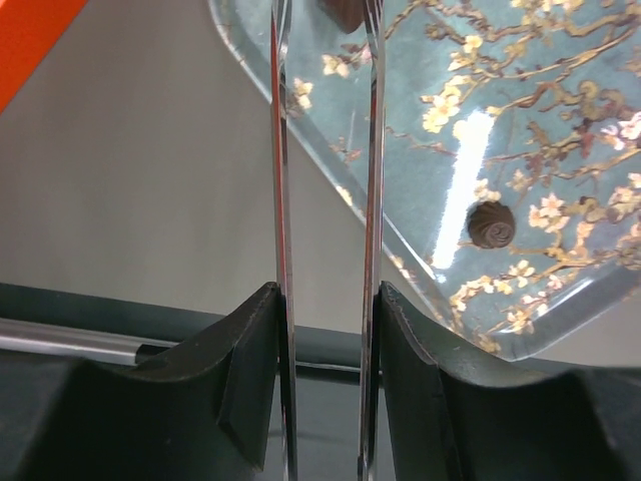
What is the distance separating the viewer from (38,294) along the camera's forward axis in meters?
0.26

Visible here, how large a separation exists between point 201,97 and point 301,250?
10.7 cm

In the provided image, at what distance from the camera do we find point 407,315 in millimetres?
108

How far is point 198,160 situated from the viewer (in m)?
0.23

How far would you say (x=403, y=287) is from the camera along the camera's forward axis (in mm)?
258

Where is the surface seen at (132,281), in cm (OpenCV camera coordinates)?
(-12.6, 2.6, 25.4)

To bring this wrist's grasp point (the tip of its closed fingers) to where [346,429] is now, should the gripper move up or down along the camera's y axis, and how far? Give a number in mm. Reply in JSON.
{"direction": "down", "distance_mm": 122}

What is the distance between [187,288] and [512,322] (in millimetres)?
222

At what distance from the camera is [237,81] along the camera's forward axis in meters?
0.22

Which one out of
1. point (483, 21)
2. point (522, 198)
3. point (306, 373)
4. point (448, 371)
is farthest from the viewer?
point (306, 373)

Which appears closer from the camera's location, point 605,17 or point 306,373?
point 605,17

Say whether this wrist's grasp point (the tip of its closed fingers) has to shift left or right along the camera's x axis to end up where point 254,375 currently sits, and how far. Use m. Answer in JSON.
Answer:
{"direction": "left", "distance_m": 0.019}

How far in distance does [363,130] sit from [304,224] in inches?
2.62

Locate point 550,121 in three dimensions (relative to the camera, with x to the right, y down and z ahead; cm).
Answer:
(13.0, -6.9, 22.5)

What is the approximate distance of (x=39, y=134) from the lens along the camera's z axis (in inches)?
8.78

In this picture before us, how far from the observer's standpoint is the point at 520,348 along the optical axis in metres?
0.27

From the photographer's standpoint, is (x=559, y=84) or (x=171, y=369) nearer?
(x=171, y=369)

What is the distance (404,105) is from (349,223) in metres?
0.08

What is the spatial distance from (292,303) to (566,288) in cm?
18.4

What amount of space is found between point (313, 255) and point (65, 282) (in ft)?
0.54

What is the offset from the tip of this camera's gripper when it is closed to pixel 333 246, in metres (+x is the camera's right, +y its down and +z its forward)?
(0.004, -0.016, 0.101)

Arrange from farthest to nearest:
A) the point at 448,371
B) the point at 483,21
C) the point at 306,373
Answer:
the point at 306,373 → the point at 483,21 → the point at 448,371

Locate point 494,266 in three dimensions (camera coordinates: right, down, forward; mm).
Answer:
(110, 16, 254)

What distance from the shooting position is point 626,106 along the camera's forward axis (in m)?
0.22

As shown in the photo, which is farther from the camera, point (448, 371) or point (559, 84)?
point (559, 84)

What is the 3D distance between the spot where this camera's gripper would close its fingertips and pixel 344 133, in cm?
11.1

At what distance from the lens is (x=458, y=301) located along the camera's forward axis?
0.26 meters
